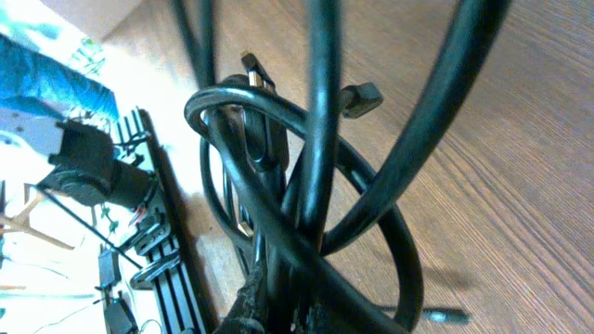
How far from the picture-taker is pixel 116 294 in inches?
58.10

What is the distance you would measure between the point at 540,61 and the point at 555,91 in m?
0.040

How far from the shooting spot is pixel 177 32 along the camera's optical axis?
0.641 metres

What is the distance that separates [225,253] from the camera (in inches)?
15.73

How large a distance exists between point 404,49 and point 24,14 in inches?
92.04

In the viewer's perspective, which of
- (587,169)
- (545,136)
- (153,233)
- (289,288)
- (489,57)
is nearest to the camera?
(289,288)

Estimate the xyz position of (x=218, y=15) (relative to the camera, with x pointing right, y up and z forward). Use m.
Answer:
(-0.152, 0.304, 0.601)

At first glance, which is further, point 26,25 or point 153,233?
point 26,25

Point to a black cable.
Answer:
(279, 223)

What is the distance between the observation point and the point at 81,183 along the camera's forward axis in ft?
1.154

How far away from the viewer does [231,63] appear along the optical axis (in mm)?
531

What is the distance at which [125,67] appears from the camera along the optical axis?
0.681 m

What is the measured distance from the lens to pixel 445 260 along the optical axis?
0.962ft

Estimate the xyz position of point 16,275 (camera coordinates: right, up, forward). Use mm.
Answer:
(-1384, -539, 1488)

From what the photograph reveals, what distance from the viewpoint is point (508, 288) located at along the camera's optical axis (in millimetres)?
266

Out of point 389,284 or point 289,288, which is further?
point 389,284

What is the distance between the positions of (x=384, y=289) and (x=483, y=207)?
12.8cm

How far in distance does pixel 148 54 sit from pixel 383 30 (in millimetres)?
511
